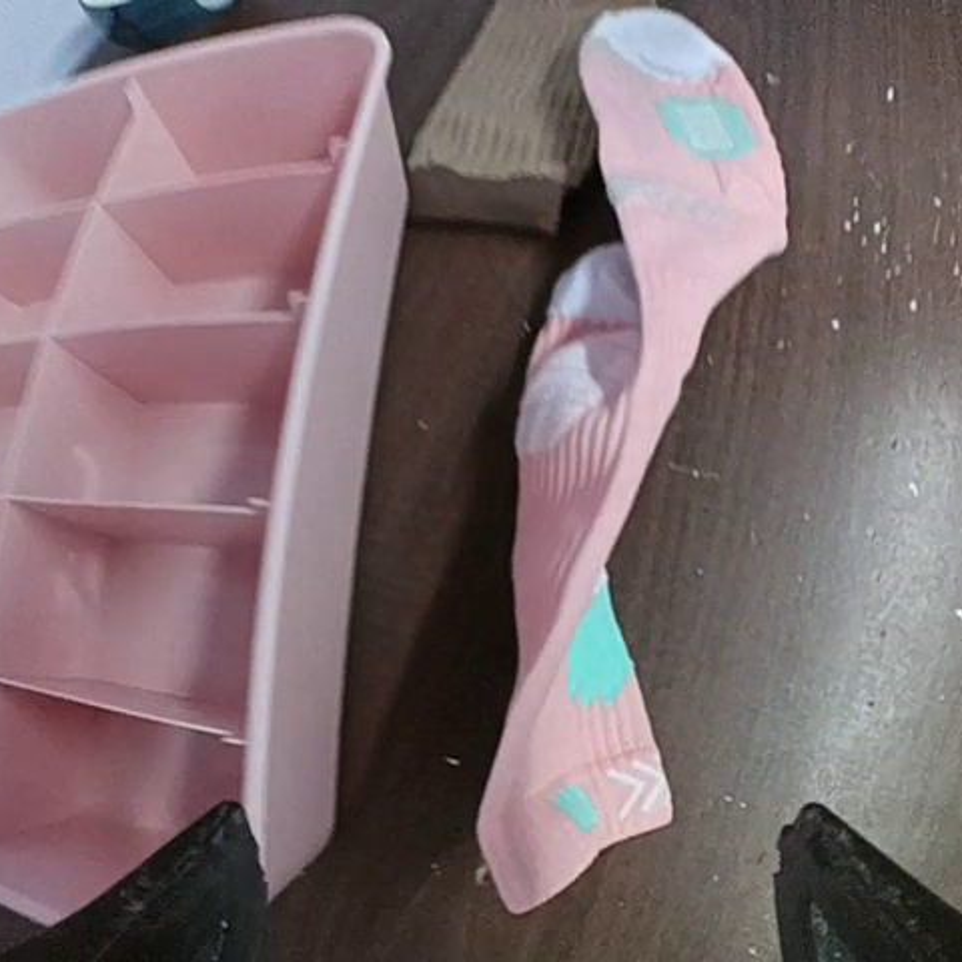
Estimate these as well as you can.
Question: Suppose the picture is rotated 270 degrees counterclockwise. Is the pink sock at (692, 175) then in the bottom or top half?
Answer: bottom

Question: To nudge the pink sock at (692, 175) with the gripper, which way should the gripper head, right or left, from the camera's view?
Answer: right

